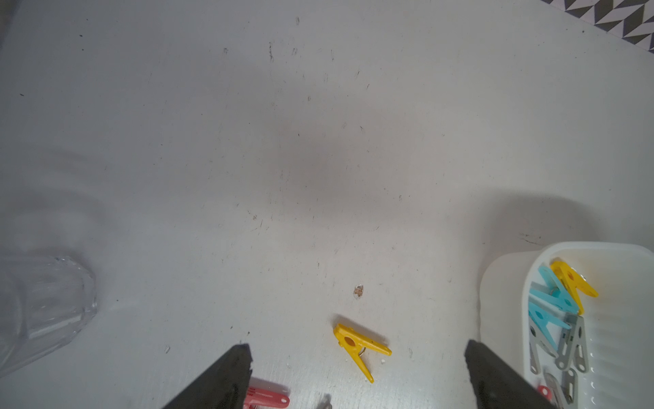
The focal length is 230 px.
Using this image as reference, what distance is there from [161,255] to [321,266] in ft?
0.451

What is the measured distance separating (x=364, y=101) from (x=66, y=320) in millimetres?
294

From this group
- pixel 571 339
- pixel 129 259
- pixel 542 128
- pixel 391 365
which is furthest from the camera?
pixel 542 128

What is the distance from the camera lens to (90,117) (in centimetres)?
19.7

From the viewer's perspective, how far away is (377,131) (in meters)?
0.241

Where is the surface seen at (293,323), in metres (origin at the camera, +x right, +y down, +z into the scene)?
(-0.037, 0.097, 0.206)

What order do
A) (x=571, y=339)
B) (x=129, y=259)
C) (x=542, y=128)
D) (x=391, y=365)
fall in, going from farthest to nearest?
(x=542, y=128) → (x=571, y=339) → (x=391, y=365) → (x=129, y=259)

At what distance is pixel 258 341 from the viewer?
20.0cm

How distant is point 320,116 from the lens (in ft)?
0.763

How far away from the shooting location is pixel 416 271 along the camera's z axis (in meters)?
0.230

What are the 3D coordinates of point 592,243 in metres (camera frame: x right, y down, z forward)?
(0.234, 0.029, 0.207)

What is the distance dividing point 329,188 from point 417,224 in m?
0.097

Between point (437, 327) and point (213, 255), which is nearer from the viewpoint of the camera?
point (213, 255)

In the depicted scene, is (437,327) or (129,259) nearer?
(129,259)

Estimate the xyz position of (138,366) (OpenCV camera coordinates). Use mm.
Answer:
(-158, 118, 183)

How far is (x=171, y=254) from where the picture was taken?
19.5 cm

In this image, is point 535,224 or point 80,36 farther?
point 535,224

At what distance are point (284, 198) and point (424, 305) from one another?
0.556ft

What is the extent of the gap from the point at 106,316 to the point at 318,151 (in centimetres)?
21.9

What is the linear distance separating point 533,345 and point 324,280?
0.757ft

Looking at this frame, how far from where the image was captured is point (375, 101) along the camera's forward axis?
0.245 meters

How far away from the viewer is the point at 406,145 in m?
0.245

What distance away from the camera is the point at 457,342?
0.229m
